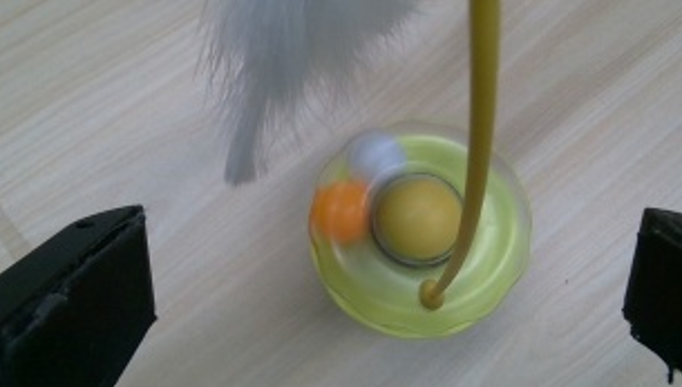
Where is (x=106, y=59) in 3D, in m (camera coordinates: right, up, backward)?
(-0.124, 0.071, -0.256)

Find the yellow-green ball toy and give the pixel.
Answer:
(419, 231)

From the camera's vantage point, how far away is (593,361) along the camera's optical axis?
22.9 centimetres

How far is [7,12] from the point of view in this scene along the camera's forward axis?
0.854 feet

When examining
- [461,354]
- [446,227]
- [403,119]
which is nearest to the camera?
[446,227]

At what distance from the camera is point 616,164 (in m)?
0.251

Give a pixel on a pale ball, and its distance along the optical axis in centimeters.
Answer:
(374, 153), 19.1 centimeters

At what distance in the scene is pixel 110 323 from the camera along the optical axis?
0.076 meters

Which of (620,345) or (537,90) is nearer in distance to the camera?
(620,345)

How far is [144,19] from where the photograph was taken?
26.1cm

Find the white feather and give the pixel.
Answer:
(302, 23)

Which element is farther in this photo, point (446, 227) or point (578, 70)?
point (578, 70)

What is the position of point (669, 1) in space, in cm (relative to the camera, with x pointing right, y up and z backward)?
(18.7, 10.9, -27.3)

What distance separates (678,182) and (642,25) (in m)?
0.090

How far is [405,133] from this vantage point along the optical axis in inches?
7.61

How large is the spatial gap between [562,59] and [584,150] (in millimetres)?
52

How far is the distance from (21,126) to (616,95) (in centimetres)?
31.2

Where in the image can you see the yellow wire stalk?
(479,97)

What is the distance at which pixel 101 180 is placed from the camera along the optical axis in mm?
242

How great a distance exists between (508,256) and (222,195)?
0.138 metres

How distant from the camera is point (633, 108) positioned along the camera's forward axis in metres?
0.258
